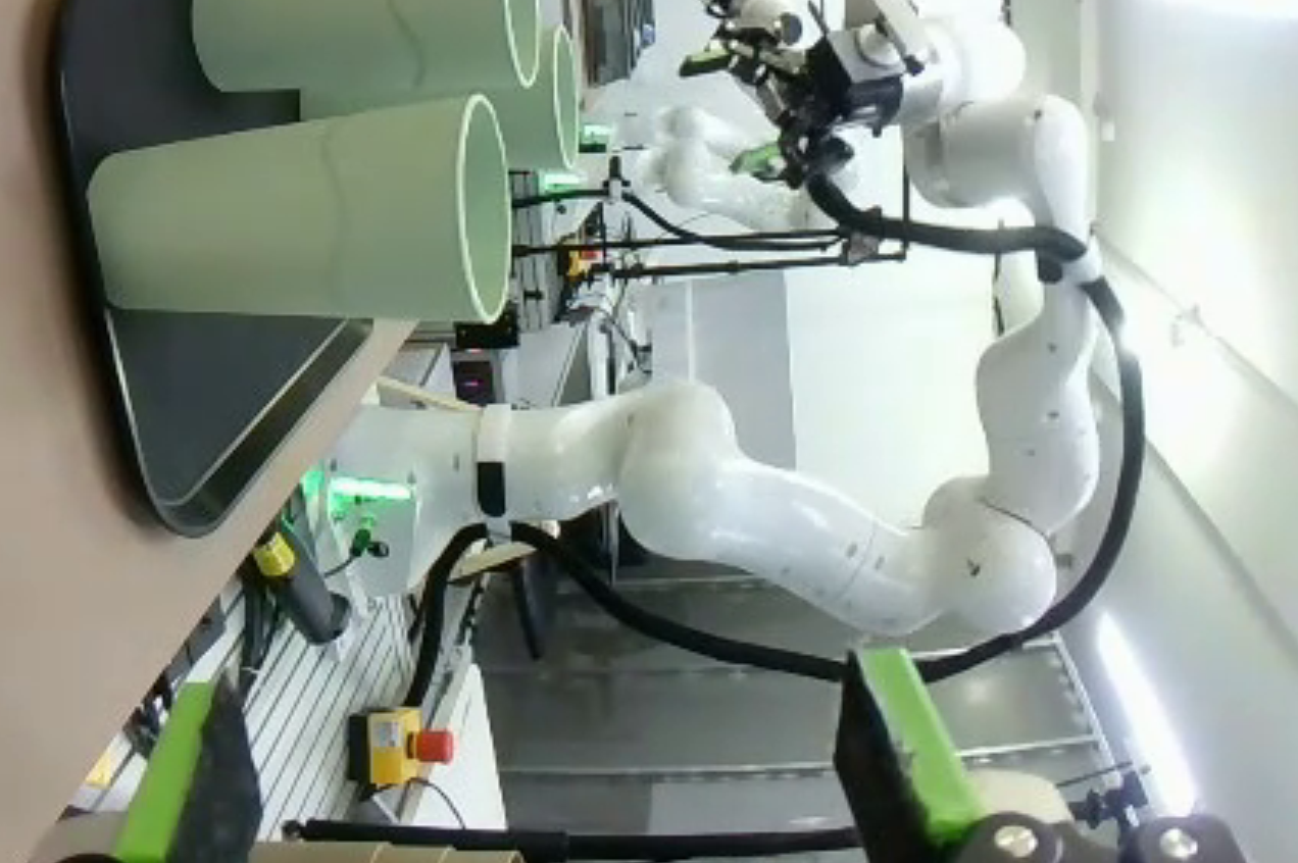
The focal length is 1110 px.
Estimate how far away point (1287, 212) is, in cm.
254.2
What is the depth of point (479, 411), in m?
1.062
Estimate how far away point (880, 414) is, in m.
4.134
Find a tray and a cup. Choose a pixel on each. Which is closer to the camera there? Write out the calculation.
Tray: pixel (206, 393), depth: about 50.6 cm
Cup: pixel (362, 212), depth: about 37.8 cm
Compare the depths: 37.8 < 50.6
Closer: cup
